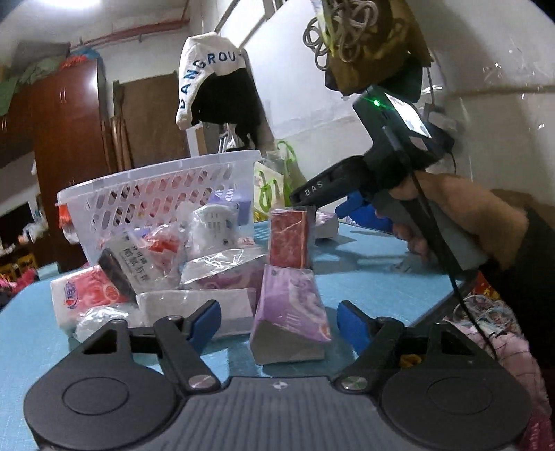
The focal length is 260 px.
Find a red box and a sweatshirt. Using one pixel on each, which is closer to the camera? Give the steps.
Red box: pixel (288, 239), depth ≈ 24.8 cm
Sweatshirt: pixel (208, 69), depth ≈ 111.4 cm
Comparison: 24.8 < 111.4
Answer: red box
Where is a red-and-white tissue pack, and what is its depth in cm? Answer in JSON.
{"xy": [83, 291], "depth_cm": 17.8}
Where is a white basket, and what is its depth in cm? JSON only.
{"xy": [156, 187], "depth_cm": 27.8}
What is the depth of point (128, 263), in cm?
18.8
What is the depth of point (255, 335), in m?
0.127
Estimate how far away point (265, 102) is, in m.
1.276
